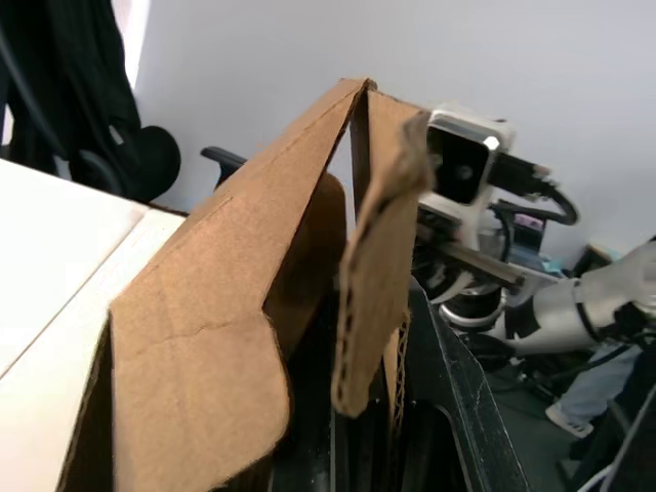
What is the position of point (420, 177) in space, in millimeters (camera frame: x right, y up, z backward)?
(14, 10, -63)

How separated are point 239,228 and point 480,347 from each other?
38.7cm

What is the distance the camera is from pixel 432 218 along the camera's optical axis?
214mm

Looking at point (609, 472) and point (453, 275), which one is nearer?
point (453, 275)

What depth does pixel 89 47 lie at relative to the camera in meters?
0.807

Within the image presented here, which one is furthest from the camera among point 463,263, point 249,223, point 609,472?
point 609,472

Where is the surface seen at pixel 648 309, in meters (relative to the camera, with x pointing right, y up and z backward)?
(0.246, -0.050, -0.305)

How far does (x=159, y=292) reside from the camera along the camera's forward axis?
0.181ft

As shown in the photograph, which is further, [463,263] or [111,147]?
[111,147]

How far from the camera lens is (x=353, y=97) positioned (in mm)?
67

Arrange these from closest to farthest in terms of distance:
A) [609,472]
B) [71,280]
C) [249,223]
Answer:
[249,223]
[609,472]
[71,280]

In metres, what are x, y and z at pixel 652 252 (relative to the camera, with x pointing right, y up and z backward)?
(0.252, -0.007, -0.308)

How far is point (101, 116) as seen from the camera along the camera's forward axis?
826 mm

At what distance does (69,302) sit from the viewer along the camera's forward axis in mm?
395

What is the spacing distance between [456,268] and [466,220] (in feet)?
0.084

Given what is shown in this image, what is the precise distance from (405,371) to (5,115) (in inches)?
40.13

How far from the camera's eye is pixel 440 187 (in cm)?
21.5

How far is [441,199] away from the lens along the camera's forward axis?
0.213m

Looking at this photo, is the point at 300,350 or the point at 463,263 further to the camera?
the point at 463,263

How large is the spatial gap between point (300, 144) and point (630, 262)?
1.183ft

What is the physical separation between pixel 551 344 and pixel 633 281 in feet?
0.306

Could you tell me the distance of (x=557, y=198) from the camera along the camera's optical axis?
201 mm
